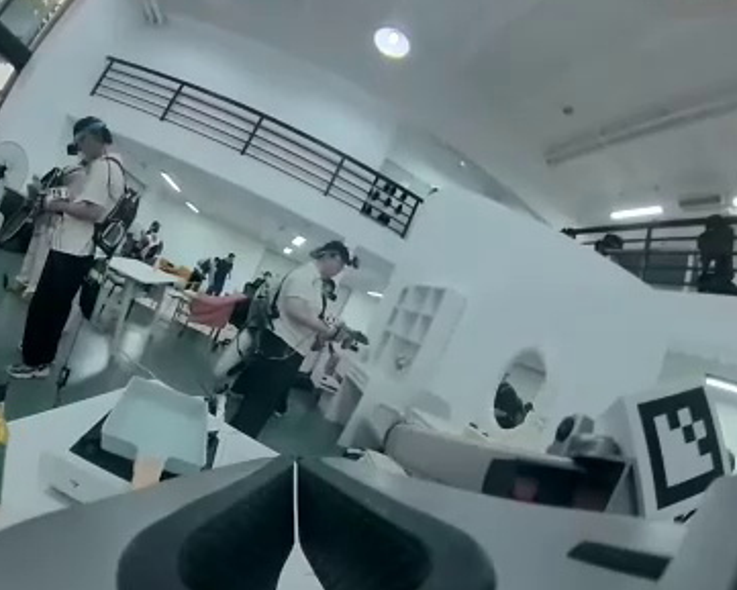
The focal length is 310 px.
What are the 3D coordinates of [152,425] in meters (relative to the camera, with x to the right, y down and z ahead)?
(-0.336, 0.212, 0.385)

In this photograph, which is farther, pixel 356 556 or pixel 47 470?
pixel 47 470

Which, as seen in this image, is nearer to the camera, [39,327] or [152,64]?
[39,327]

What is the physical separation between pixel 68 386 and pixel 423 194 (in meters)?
5.459

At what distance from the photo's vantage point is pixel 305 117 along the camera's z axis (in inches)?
175.75

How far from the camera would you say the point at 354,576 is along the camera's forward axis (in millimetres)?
70

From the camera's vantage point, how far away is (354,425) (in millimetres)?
2892

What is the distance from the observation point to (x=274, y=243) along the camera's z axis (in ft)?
16.625

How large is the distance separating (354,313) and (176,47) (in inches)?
209.32

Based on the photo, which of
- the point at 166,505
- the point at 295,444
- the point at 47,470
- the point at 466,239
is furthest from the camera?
the point at 466,239

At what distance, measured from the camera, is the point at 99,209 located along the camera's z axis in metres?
1.193

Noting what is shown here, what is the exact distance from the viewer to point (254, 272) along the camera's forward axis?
496.2 cm

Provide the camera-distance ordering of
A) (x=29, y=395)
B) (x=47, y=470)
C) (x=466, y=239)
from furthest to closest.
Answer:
1. (x=466, y=239)
2. (x=29, y=395)
3. (x=47, y=470)

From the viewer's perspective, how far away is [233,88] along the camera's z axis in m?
3.999

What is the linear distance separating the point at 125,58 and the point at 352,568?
245.49 inches

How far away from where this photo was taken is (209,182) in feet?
13.772

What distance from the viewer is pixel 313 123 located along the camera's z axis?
4.524m

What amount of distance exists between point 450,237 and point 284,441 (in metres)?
2.953

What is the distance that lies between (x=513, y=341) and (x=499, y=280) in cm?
66.2

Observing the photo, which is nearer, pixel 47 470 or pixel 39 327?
pixel 47 470

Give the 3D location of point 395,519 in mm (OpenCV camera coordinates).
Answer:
(9, 54, 66)

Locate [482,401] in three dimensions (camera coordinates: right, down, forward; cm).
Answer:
(92.2, 81.6, 238.6)

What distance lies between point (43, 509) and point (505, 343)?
276.1 cm
